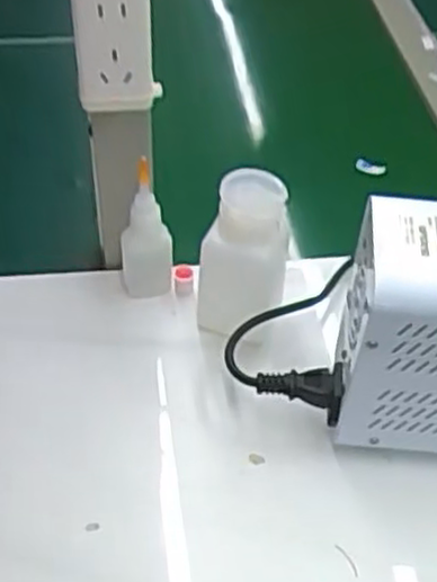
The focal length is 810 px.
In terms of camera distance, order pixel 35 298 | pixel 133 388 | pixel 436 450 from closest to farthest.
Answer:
pixel 436 450, pixel 133 388, pixel 35 298

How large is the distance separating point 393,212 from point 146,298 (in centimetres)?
22.1

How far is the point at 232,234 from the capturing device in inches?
21.55

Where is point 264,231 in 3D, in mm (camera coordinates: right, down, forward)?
(30, -37, 532)

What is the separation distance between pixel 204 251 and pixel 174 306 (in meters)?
0.071

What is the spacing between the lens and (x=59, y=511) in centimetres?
49.0

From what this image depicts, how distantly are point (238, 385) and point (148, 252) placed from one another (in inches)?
5.18

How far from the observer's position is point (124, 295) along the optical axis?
2.030ft

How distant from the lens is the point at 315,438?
0.519 metres

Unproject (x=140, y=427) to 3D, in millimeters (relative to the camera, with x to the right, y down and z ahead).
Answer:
(-53, 91, 536)

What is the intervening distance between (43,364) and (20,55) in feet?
1.508

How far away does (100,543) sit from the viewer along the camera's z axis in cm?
47.4

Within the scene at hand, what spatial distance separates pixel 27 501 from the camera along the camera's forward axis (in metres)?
0.496

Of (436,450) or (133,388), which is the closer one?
(436,450)

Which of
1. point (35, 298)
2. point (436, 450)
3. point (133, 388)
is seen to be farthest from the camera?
point (35, 298)

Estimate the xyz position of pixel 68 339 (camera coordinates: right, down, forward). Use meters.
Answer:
(-0.108, 0.036, 0.587)

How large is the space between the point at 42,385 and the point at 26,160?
0.453 meters

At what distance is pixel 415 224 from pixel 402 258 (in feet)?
0.086

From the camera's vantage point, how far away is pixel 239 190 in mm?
547

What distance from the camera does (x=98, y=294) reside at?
2.041 feet

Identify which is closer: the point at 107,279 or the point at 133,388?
the point at 133,388

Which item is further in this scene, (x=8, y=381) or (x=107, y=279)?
(x=107, y=279)

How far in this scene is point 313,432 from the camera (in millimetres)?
519
